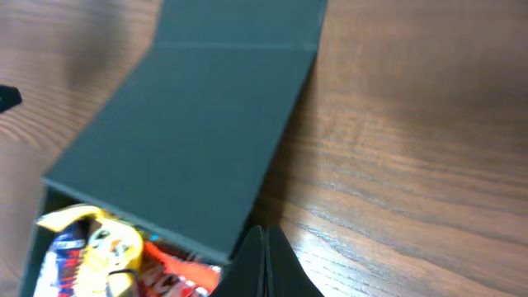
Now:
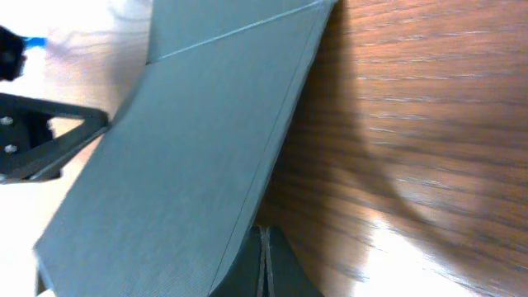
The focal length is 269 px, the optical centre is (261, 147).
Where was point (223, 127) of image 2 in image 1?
[231, 96]
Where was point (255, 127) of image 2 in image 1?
[253, 97]
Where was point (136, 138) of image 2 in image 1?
[148, 100]
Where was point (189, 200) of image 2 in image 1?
[213, 133]
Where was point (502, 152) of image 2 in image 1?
[362, 118]
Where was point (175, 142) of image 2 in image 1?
[191, 103]
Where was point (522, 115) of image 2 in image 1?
[369, 103]
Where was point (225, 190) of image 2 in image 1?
[238, 127]
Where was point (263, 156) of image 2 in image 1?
[260, 111]
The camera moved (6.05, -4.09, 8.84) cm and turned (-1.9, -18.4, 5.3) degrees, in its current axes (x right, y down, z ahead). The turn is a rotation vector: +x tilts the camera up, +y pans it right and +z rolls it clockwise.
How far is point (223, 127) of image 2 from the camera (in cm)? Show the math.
In image 1: (231, 96)
Lens distortion: small
Without the rotation = (231, 96) rotated by (1.9, 18.4, -5.3) degrees = (313, 85)
Disparity in x = 313 - 223 = 90 px
Pixels from centre = 313 - 261 = 52 px
Depth = (focal length * move right - pixels from centre * move ahead) / disparity = (269 * 6.05 - 52 * 8.84) / 90 = (1627.45 - 459.68) / 90 = 1167.77 / 90 = 13.0 cm
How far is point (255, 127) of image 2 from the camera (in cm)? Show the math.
In image 1: (253, 97)
Lens distortion: small
Without the rotation = (253, 97) rotated by (1.9, 18.4, -5.3) degrees = (336, 82)
Disparity in x = 336 - 255 = 81 px
Pixels from centre = 336 - 261 = 75 px
Depth = (focal length * move right - pixels from centre * move ahead) / disparity = (269 * 6.05 - 75 * 8.84) / 81 = (1627.45 - 663) / 81 = 964.45 / 81 = 11.9 cm
